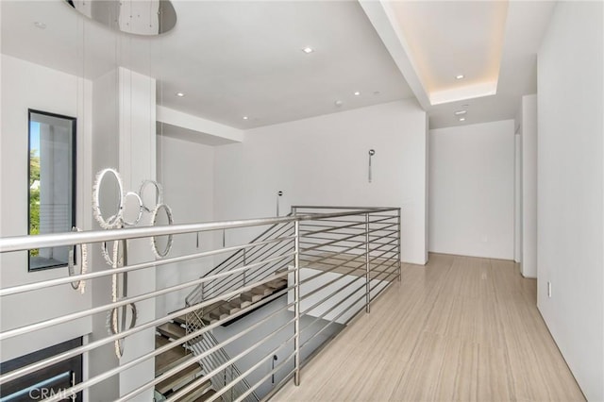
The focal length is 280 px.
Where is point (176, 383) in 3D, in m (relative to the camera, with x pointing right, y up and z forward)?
(-1.90, -2.75, 4.28)

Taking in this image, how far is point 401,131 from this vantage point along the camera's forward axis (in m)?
4.90

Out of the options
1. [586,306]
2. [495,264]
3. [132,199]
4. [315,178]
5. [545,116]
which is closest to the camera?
[586,306]

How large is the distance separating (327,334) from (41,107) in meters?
5.58

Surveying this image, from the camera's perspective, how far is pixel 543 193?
251 centimetres

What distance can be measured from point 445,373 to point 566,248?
118cm

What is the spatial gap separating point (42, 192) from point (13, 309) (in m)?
1.49

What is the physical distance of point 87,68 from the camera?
389cm

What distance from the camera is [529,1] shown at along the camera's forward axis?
6.82 ft

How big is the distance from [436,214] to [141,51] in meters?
5.54

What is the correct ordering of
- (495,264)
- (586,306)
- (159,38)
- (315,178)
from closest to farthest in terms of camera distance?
(586,306), (159,38), (495,264), (315,178)

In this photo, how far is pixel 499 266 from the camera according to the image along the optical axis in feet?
15.0

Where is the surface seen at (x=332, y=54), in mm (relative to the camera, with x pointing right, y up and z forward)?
(368, 1763, 3410)

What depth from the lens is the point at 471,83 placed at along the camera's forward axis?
402cm

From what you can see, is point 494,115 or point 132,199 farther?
point 494,115

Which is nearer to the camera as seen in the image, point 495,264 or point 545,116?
point 545,116

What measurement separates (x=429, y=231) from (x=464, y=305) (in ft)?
9.62

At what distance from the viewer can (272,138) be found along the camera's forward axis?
6.59m

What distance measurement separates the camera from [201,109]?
5.58 m

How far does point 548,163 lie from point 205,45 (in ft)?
11.8

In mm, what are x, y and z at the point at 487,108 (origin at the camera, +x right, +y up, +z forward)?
(2919, 1448, 4469)

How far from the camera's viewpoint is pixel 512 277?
154 inches

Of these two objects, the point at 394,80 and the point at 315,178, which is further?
the point at 315,178
